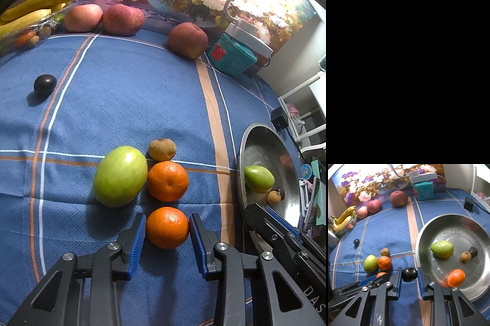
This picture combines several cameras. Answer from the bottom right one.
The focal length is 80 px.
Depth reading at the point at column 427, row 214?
24.7 cm
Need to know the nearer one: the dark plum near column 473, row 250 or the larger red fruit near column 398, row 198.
the dark plum
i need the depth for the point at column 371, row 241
24.7 cm
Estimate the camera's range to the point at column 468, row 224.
17.8 cm
